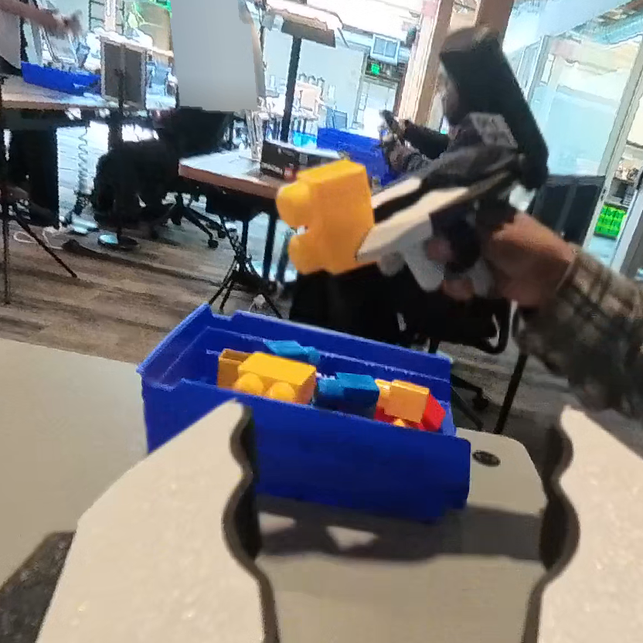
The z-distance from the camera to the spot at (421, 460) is 0.5 meters.
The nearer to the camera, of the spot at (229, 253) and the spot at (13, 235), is the spot at (13, 235).
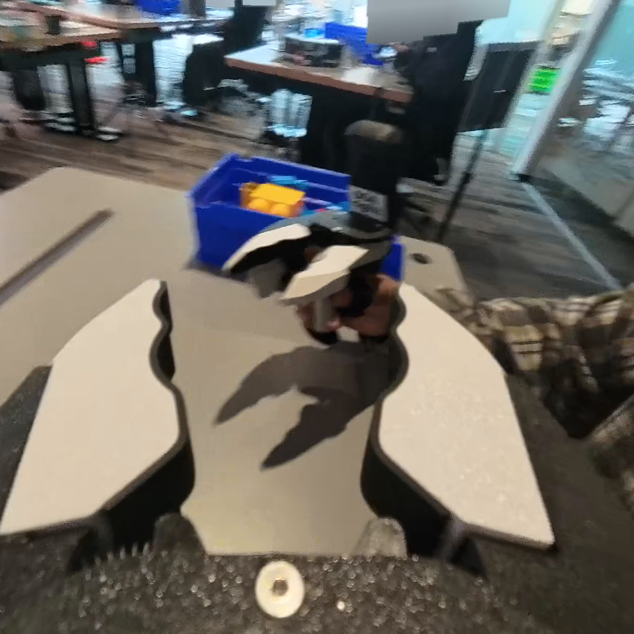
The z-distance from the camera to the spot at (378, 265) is 0.3 meters.
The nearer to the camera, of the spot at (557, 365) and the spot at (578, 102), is the spot at (557, 365).
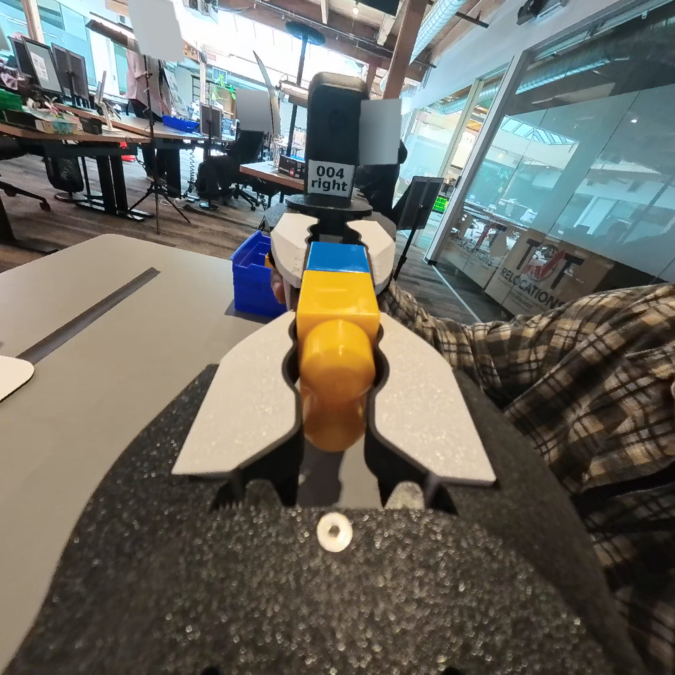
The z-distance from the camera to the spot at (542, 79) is 2.8 meters.
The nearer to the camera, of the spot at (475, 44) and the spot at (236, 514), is the spot at (236, 514).
